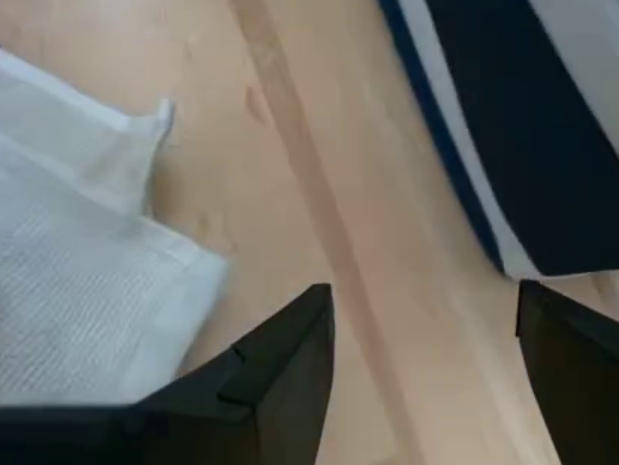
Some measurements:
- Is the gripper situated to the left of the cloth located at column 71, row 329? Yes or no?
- no
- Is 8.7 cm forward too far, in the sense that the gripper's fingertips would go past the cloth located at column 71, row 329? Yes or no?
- yes
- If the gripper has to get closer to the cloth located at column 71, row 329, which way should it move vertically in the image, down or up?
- down
